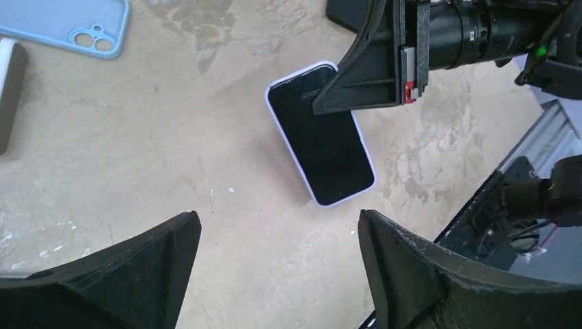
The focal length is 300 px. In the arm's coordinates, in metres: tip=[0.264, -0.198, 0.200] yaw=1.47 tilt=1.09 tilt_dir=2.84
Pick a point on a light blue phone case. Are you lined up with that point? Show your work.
Light blue phone case: at (47, 22)
Going straight down, the gripper lands at: (224, 225)
Error right in the picture ≈ -0.184 m
Error up in the picture ≈ 0.192 m
Picture right, in the arm's axes = (cos(yaw), sin(yaw)) = (cos(1.47), sin(1.47)) = (0.101, 0.995)
Picture up, in the arm's axes = (-sin(yaw), cos(yaw)) = (-0.995, 0.101)
Move = error right · picture right + error up · picture up = -0.184 · (0.101, 0.995) + 0.192 · (-0.995, 0.101) = (-0.210, -0.164) m
Target = tip + move = (0.264, -0.198) + (-0.210, -0.164) = (0.054, -0.362) m
Length of the move = √((-0.210)² + (-0.164)²) = 0.266 m
Lined up (within 0.02 m)? 0.266 ≥ 0.02, so no
